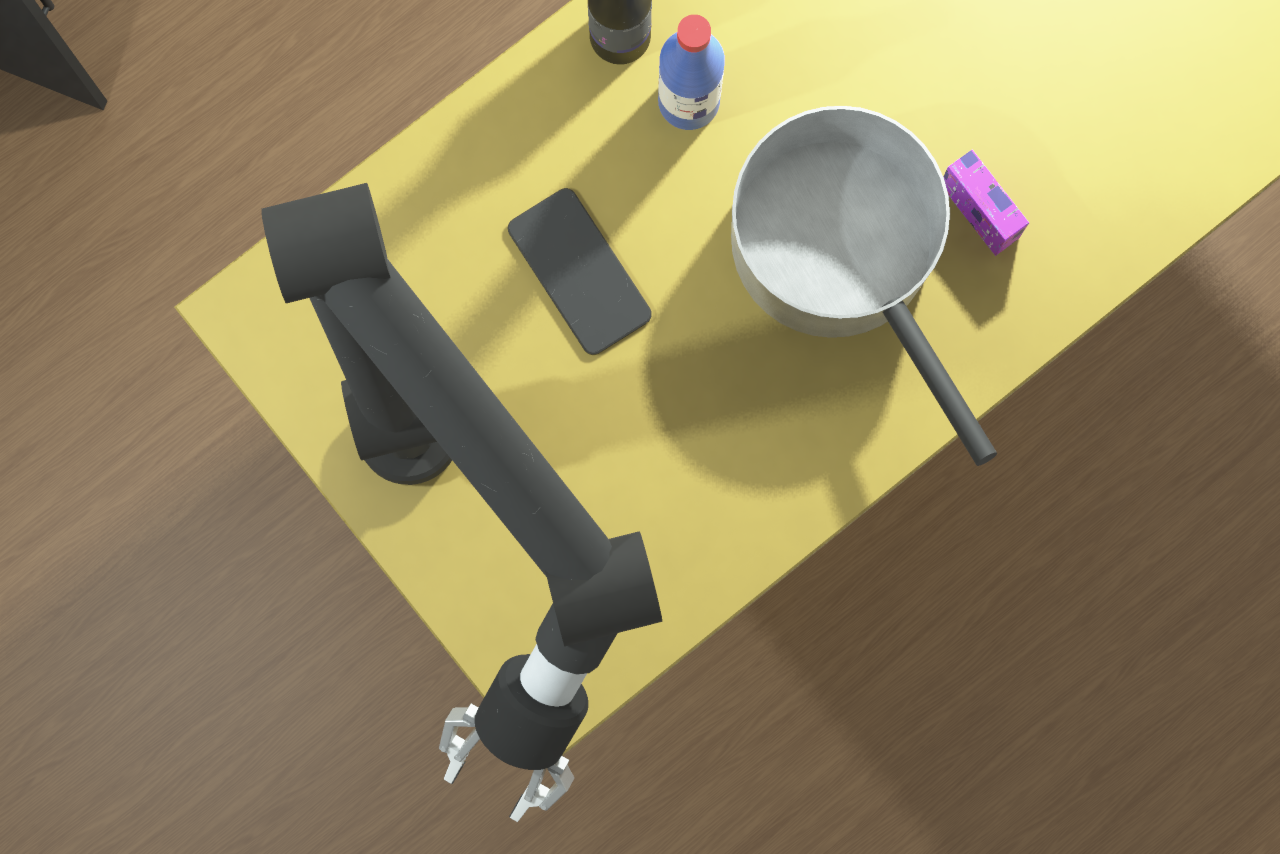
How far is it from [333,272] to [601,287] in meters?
0.624

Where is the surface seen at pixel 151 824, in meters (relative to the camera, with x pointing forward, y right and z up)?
(3.431, -0.616, -0.501)

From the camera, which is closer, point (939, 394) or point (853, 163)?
point (939, 394)

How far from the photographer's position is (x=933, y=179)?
2535mm

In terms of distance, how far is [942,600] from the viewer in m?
3.475

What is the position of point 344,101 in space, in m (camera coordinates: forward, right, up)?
(3.569, -0.387, 0.427)

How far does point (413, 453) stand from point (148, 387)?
1.081 metres

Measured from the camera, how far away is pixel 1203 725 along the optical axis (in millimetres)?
3452

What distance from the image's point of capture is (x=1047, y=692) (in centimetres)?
345.8

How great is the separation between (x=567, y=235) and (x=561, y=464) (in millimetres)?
220

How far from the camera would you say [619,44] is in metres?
2.573

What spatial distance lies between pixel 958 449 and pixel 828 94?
3.157 feet

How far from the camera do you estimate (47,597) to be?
3.473 metres

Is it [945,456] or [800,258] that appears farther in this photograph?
[945,456]

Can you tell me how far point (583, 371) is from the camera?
2596 millimetres

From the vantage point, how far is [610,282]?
260.1 centimetres

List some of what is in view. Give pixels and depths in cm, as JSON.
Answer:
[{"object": "bottle", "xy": [690, 75], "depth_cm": 247.2}, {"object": "box", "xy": [984, 202], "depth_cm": 255.0}]

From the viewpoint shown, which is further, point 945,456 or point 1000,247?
point 945,456
